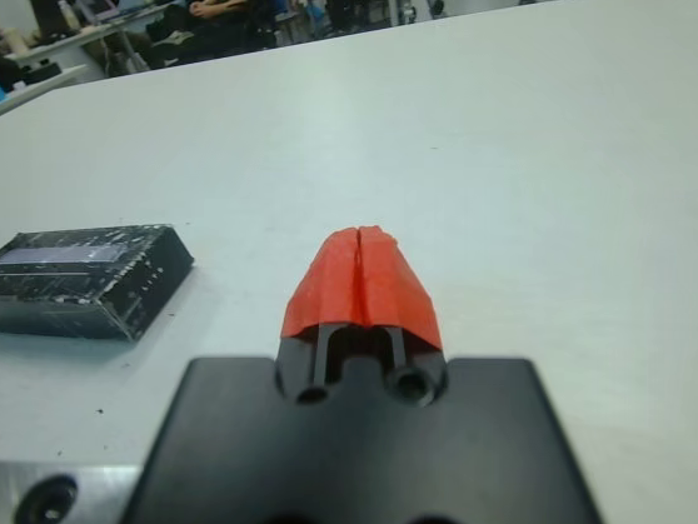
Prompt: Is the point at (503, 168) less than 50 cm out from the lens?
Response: yep

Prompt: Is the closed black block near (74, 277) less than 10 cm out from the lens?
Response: nope

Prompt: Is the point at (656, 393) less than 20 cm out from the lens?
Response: yep

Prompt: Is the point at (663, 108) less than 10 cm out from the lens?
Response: nope

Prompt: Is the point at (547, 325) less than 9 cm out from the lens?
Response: nope

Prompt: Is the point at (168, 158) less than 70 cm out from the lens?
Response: yep

